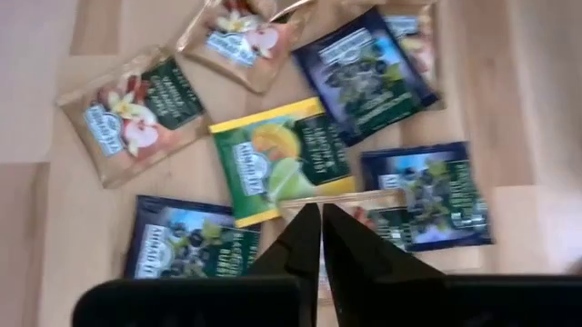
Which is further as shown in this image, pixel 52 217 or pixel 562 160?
pixel 562 160

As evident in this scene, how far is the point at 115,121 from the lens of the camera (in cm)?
17.8

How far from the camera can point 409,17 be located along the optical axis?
0.647ft

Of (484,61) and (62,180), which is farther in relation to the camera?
(484,61)

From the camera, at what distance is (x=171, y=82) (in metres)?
0.185

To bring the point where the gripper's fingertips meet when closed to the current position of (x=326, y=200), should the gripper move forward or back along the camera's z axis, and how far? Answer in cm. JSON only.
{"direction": "forward", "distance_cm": 6.6}

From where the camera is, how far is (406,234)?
0.578ft

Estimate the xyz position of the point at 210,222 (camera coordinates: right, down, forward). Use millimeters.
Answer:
(-51, 35, 173)

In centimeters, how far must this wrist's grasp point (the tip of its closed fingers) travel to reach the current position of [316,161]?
7.6

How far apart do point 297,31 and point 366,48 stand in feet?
0.151

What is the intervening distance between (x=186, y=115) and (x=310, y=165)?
8.3 cm

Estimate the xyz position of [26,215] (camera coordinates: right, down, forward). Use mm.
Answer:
(-160, 31, 172)

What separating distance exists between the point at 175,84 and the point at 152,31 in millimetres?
41

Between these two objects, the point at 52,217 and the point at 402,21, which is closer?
the point at 52,217

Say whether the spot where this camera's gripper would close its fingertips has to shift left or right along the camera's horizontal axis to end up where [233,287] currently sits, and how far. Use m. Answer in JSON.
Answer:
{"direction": "left", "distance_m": 0.018}

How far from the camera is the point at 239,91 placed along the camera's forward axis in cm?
18.8

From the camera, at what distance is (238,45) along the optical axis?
7.39 inches

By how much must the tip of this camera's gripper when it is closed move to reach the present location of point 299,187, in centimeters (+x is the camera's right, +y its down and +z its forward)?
(-0.9, -0.4, 7.0)

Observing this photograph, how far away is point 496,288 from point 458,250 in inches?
6.65

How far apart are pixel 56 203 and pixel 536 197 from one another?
0.298 meters

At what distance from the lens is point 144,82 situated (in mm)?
184

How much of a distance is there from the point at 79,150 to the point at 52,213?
0.131 feet

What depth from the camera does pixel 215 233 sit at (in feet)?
0.566

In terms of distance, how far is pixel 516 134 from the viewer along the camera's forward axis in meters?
0.193

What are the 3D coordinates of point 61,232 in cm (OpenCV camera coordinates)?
(-13.9, 4.0, 17.2)
